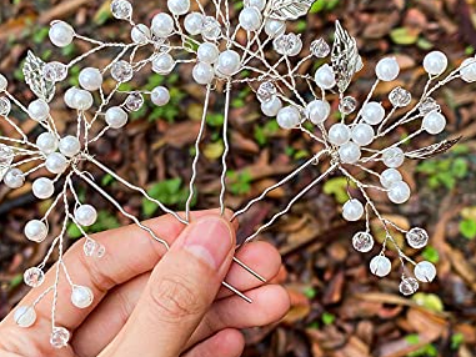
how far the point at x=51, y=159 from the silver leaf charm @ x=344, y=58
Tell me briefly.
I get 4.1 inches.
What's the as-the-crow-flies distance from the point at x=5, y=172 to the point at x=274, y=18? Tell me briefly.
Roughly 4.2 inches.
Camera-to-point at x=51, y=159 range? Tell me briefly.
Its depth is about 13.4 inches.
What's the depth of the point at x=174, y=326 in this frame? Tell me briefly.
Roughly 12.8 inches from the viewpoint.
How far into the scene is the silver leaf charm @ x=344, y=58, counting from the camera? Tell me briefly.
Somewhere near 13.3 inches.
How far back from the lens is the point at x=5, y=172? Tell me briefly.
Estimated at 13.5 inches.
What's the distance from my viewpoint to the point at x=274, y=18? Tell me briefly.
It's 13.6 inches away.
